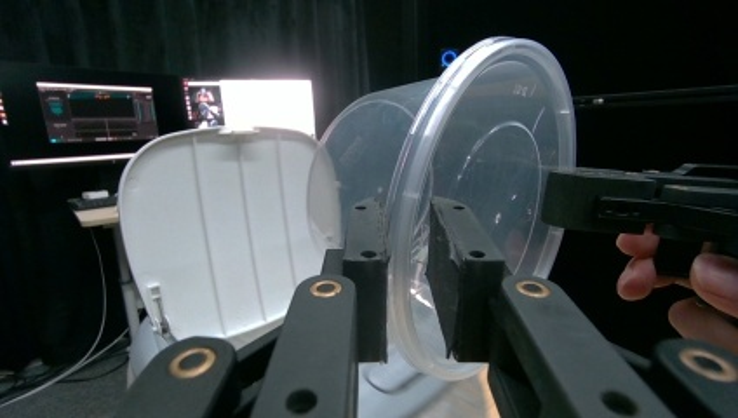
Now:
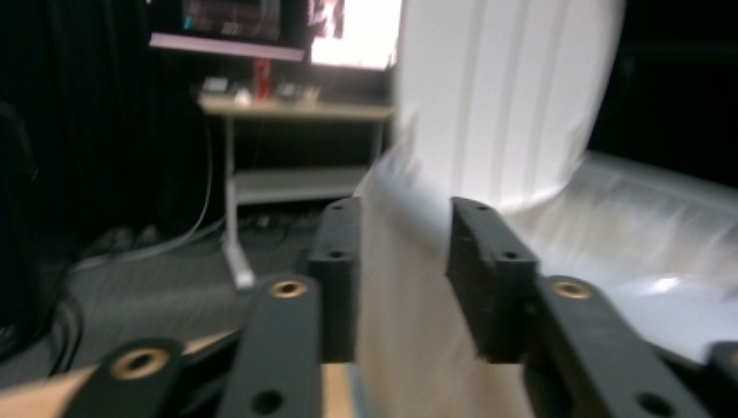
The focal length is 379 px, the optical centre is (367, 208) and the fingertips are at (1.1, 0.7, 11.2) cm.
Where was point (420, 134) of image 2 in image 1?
[166, 302]
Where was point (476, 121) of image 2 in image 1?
[225, 277]
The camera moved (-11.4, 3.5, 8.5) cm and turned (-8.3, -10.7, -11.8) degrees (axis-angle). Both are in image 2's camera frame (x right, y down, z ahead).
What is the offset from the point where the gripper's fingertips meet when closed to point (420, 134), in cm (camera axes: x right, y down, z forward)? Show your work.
In image 1: (166, 302)
Lens distortion: small
Corrected for the turn = (166, 302) rotated by (8.3, 10.7, 11.8) degrees = (244, 209)
Disparity in x = 244 − 420 = -176 px
Pixels from centre = 244 − 367 = -123 px
Depth = (focal length × move right − pixels from centre × move ahead) / disparity = (379 × (-11.4) − (-123) × 8.5) / (-176) = (-4320.6 − (-1045.5)) / (-176) = -3275.1 / (-176) = 18.6 cm
Right of the camera = (x − centre x) × depth / focal length = (420 − 367) × 18.6 / 379 = 2.6 cm
Down from the camera = (y − centre y) × depth / focal length = (134 − 208) × 18.6 / 379 = -3.6 cm
Offset = (right, down, depth) − fingertips = (2.6, -3.6, 18.6) − (1.1, 0.7, 11.2) = (1.5, -4.3, 7.4) cm
Between the fingers? no
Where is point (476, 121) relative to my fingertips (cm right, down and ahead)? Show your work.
In image 1: (225, 277)
Lens distortion: small
Corrected for the turn = (225, 277) rotated by (8.3, 10.7, 11.8) degrees = (297, 198)
Disparity in x = 297 − 476 = -179 px
Pixels from centre = 297 − 367 = -70 px
Depth = (focal length × move right − pixels from centre × move ahead) / disparity = (379 × (-11.4) − (-70) × 8.5) / (-179) = (-4320.6 − (-595)) / (-179) = -3725.6 / (-179) = 20.8 cm
Right of the camera = (x − centre x) × depth / focal length = (476 − 367) × 20.8 / 379 = 6.0 cm
Down from the camera = (y − centre y) × depth / focal length = (121 − 208) × 20.8 / 379 = -4.8 cm
Offset = (right, down, depth) − fingertips = (6.0, -4.8, 20.8) − (1.1, 0.7, 11.2) = (4.9, -5.5, 9.6) cm
Between the fingers? no
